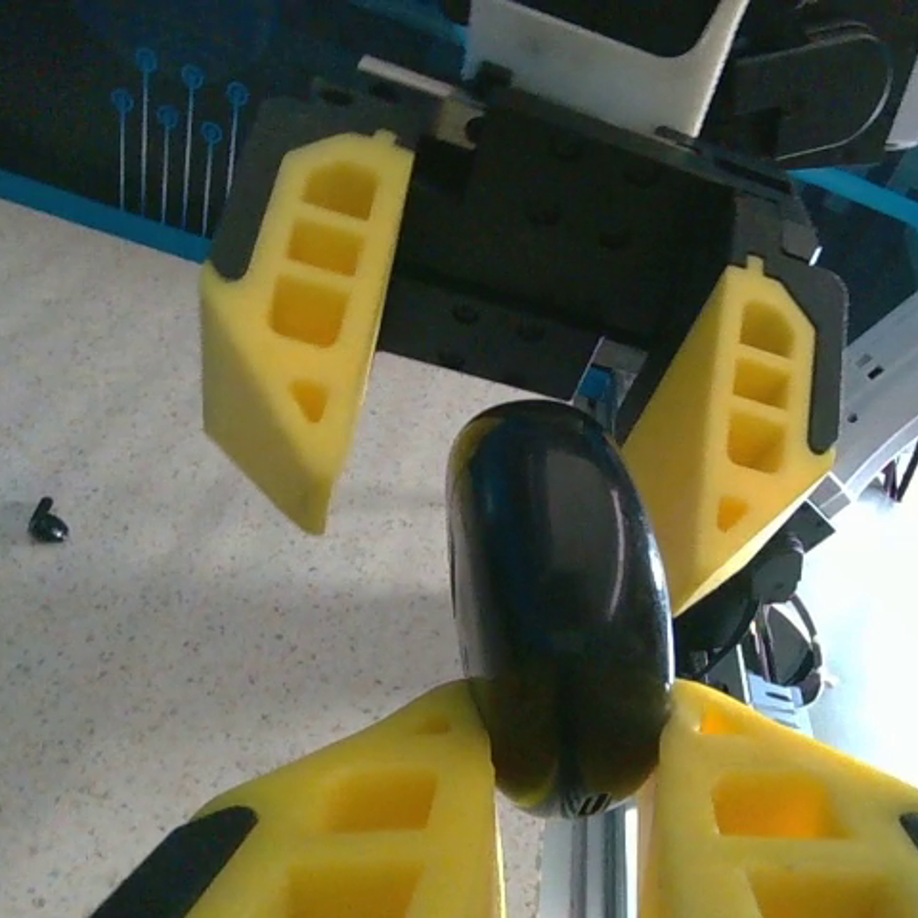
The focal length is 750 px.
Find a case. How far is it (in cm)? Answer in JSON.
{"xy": [561, 612], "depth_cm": 6.7}
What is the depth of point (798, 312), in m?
0.14
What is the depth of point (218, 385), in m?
0.11
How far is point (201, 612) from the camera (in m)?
0.39
